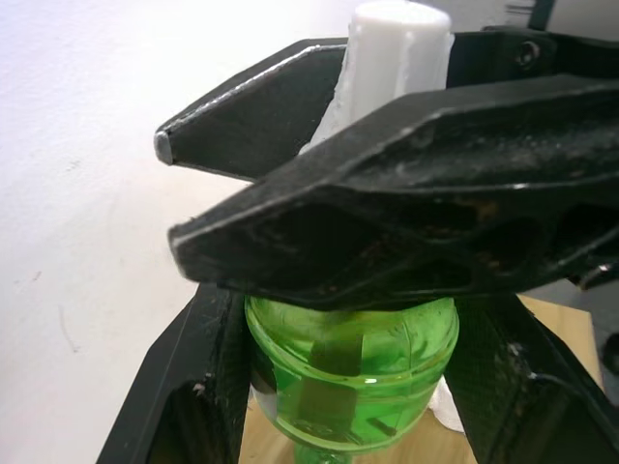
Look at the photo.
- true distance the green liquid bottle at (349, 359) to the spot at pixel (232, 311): 2.2cm
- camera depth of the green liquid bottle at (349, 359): 6.3cm
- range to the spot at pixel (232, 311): 6.7cm
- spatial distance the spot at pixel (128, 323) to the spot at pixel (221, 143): 20.5cm
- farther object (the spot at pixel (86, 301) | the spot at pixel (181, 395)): the spot at pixel (86, 301)
